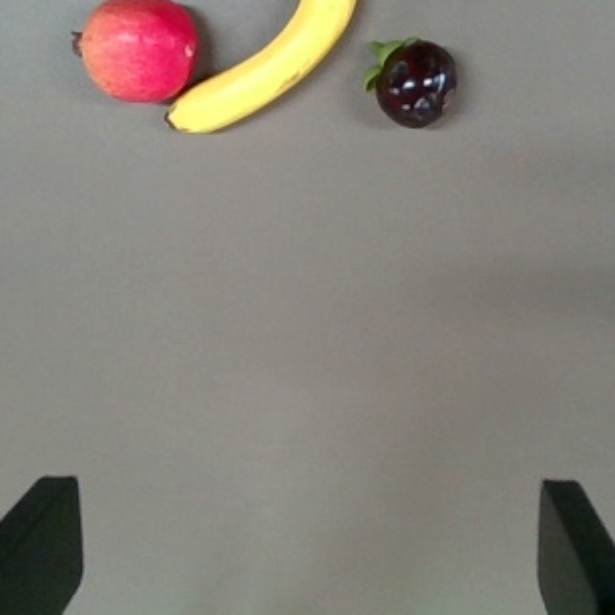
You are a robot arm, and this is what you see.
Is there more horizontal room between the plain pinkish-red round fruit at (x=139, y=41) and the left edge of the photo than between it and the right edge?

no

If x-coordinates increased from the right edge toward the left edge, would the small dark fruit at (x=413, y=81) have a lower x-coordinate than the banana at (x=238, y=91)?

yes

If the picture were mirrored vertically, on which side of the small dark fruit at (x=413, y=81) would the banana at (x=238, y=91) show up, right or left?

left

